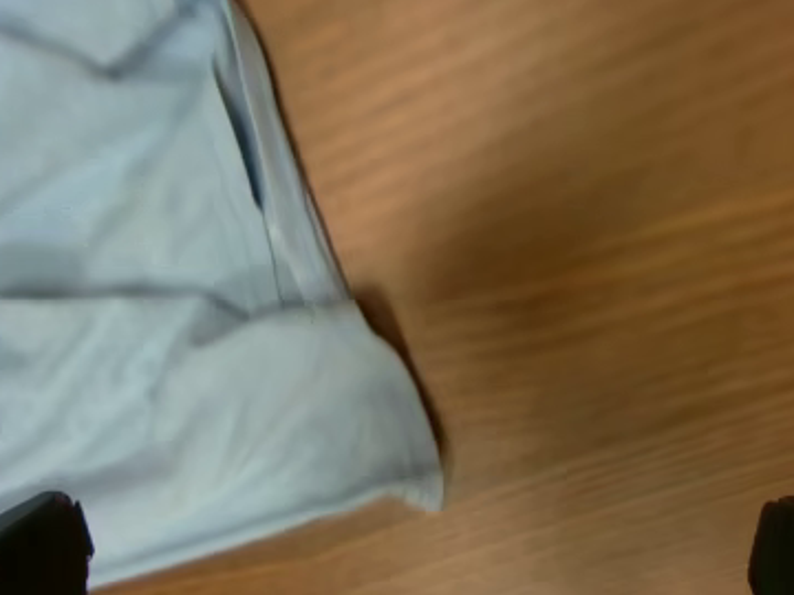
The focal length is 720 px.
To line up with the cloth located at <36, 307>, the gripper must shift left.
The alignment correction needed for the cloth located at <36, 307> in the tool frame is 15.9 centimeters left and 6.5 centimeters down.
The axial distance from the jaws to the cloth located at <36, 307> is 18.8 centimeters.
